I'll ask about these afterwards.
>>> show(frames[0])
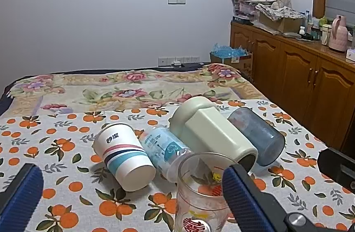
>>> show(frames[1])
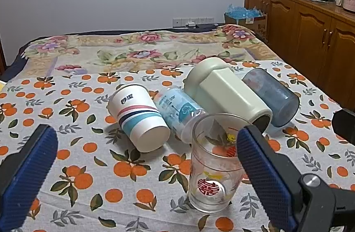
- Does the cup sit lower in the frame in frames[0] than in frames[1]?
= yes
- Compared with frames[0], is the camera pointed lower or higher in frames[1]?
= lower
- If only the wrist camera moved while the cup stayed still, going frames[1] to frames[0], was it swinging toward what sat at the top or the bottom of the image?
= the top
